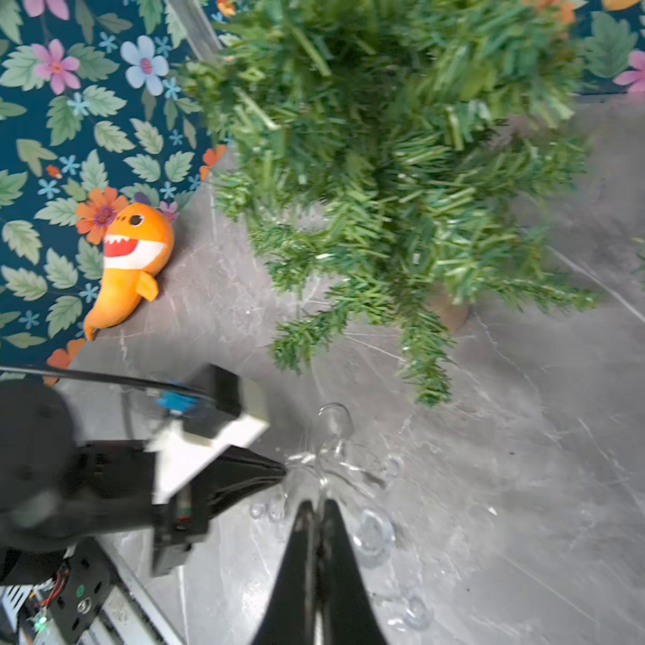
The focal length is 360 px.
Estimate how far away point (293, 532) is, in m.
0.086
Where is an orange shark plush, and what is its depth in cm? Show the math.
Location: (140, 234)
Endpoints: (110, 326), (150, 207)
Size in pixels = √((150 - 110)² + (326 - 207)²) = 126 px
Actual size ≈ 19.8 cm
Depth = focal length × actual size / size in pixels = 360 × 19.8 / 126 = 56.6 cm
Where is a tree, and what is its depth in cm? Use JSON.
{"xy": [362, 99], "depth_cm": 19.6}
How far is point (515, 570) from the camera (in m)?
0.275
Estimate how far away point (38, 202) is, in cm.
60.6
